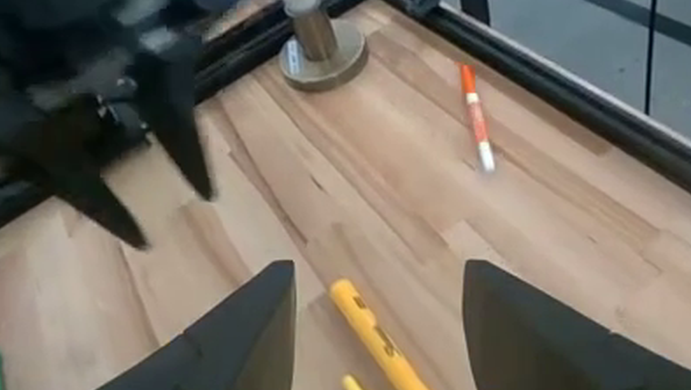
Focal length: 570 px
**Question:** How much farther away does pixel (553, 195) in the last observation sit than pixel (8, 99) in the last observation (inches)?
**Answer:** 8.7 inches

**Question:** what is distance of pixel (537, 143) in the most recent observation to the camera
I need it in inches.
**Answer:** 18.9 inches

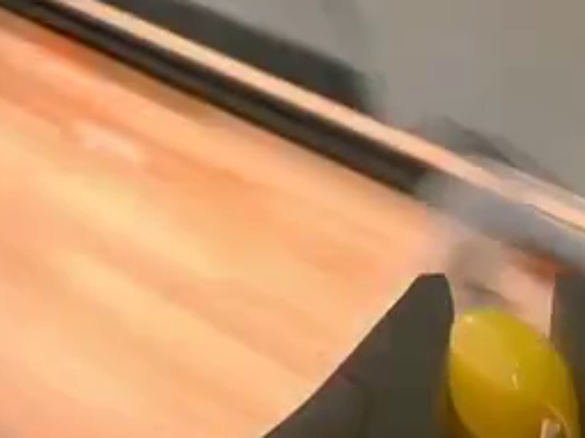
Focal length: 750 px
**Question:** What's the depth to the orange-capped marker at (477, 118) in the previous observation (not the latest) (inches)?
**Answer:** 20.1 inches

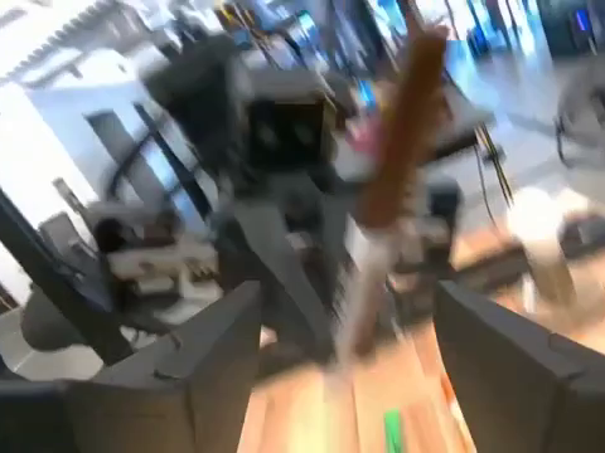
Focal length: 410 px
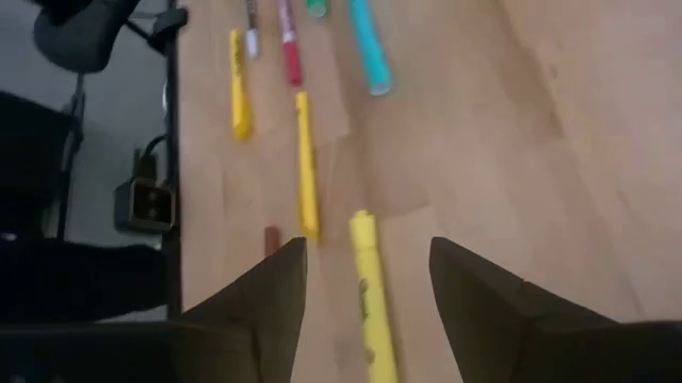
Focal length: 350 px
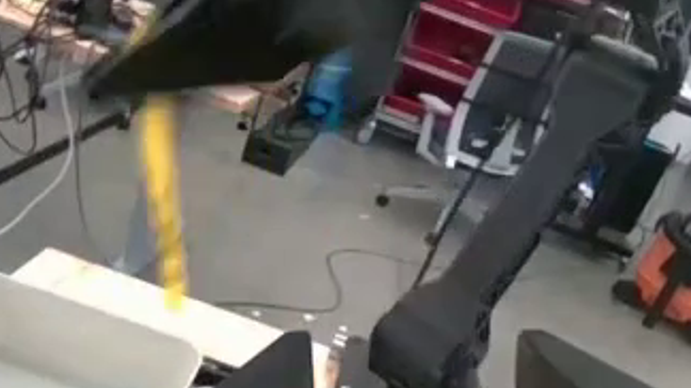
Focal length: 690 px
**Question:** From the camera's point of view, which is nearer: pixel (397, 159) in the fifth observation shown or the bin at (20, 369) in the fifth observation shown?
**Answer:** the bin at (20, 369) in the fifth observation shown

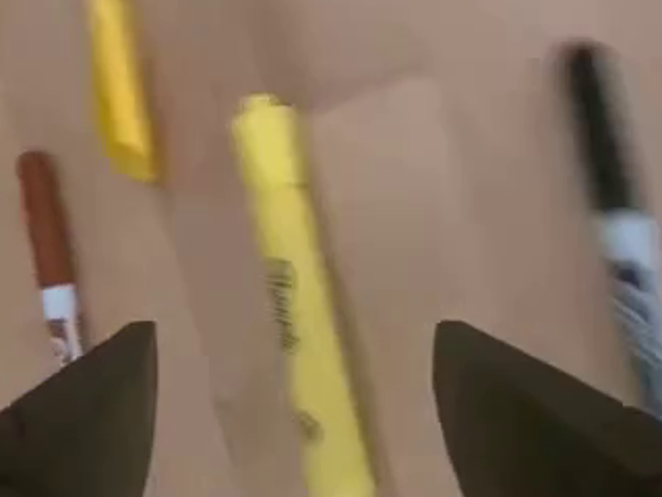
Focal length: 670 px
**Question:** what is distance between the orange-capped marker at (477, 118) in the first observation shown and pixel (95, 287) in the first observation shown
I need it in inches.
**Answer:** 14.9 inches

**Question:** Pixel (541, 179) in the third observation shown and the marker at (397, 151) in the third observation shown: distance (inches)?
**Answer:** 110.0 inches

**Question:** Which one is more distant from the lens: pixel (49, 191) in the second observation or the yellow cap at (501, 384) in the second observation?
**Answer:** pixel (49, 191) in the second observation

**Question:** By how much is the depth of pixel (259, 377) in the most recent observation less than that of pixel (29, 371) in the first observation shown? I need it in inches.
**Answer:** 10.3 inches

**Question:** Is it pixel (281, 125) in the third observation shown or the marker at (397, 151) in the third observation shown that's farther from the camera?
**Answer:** pixel (281, 125) in the third observation shown

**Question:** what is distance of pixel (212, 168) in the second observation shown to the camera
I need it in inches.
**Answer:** 21.0 inches

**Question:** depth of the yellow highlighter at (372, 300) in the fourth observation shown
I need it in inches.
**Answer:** 9.0 inches

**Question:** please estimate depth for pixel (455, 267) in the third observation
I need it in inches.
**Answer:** 24.8 inches

